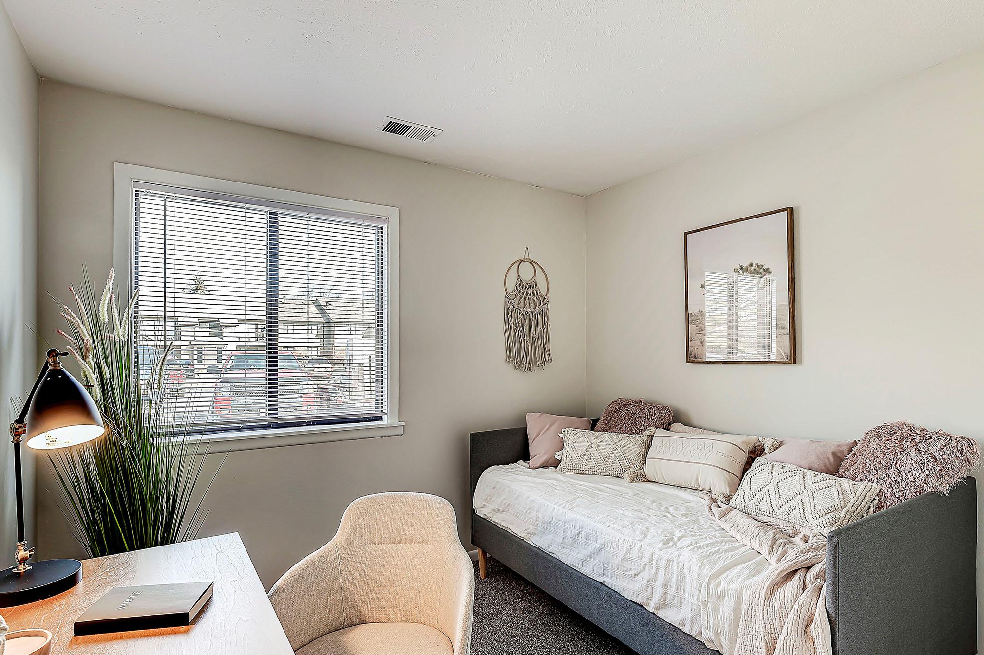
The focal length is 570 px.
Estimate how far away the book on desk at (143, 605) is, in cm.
127.0
